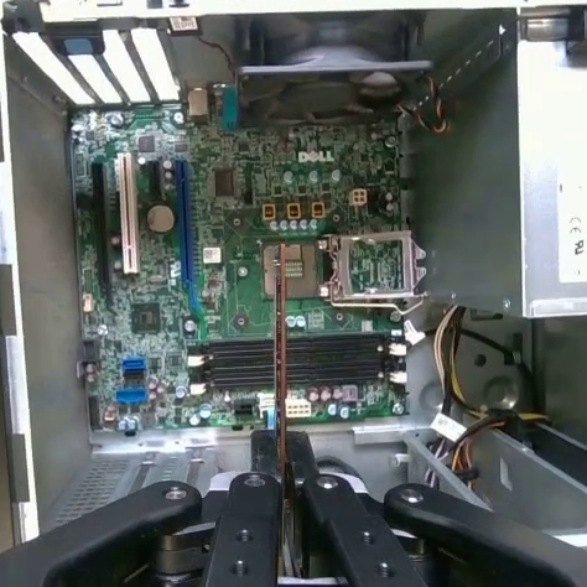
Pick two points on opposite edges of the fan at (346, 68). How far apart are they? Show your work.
Physical span ≈ 8.9 cm
Endpoints: (238, 71), (431, 66)
Span in the image = √((431 - 238)² + (71 - 66)²) = 193 px
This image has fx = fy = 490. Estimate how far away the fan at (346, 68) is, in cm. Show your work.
Distance = focal length × physical span / span in the image = 490 × 8.9 / 193 = 22.6 cm
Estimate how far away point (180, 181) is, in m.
0.359
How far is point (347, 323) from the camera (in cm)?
37.6
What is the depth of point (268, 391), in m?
0.377
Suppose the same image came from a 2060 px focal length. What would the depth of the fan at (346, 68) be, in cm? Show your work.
Distance = focal length × physical span / span in the image = 2060 × 8.9 / 193 = 95.0 cm
